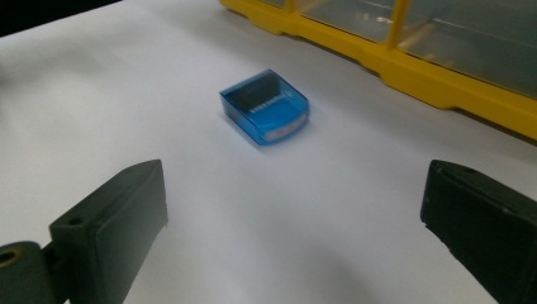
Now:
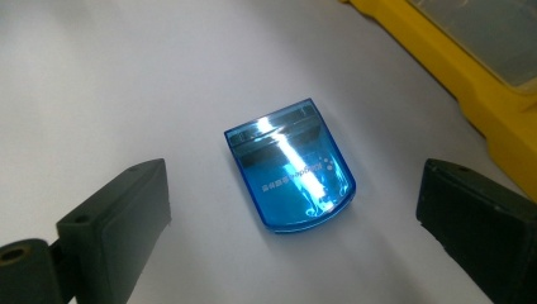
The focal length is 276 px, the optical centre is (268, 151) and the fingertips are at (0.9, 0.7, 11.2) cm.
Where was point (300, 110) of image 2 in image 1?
[266, 76]
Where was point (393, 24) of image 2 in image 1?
[311, 35]
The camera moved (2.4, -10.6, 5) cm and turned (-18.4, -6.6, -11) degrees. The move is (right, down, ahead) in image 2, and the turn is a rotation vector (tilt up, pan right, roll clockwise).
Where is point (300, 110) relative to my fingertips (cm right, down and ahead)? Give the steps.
Match in image 1: (266, 76)
Lens distortion: small
Corrected for the turn = (266, 76) rotated by (18.4, 6.6, 11) degrees = (327, -29)
Parallax in y = -29 - 110 = -139 px
Pixels from centre = -29 - 151 = -180 px
Depth = (focal length * move down - pixels from centre * move ahead) / parallax = (276 * (-10.6) - (-180) * 5) / (-139) = (-2925.6 - (-900)) / (-139) = -2025.6 / (-139) = 14.6 cm
Right of the camera = (x - centre x) * depth / focal length = (300 - 268) * 14.6 / 276 = 1.7 cm
Down from the camera = (y - centre y) * depth / focal length = (110 - 151) * 14.6 / 276 = -2.2 cm
From the fingertips = (right, down, depth) - fingertips = (1.7, -2.2, 14.6) - (0.9, 0.7, 11.2) = (0.8, -2.9, 3.4) cm
Between the fingers? no
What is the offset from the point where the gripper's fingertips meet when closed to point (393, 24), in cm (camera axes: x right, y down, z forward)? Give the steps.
Match in image 1: (311, 35)
Lens distortion: small
Corrected for the turn = (311, 35) rotated by (18.4, 6.6, 11) degrees = (395, -79)
Parallax in y = -79 - 24 = -103 px
Pixels from centre = -79 - 151 = -230 px
Depth = (focal length * move down - pixels from centre * move ahead) / parallax = (276 * (-10.6) - (-230) * 5) / (-103) = (-2925.6 - (-1150)) / (-103) = -1775.6 / (-103) = 17.2 cm
Right of the camera = (x - centre x) * depth / focal length = (393 - 268) * 17.2 / 276 = 7.8 cm
Down from the camera = (y - centre y) * depth / focal length = (24 - 151) * 17.2 / 276 = -7.9 cm
From the fingertips = (right, down, depth) - fingertips = (7.8, -7.9, 17.2) - (0.9, 0.7, 11.2) = (6.9, -8.6, 6.0) cm
Between the fingers? no
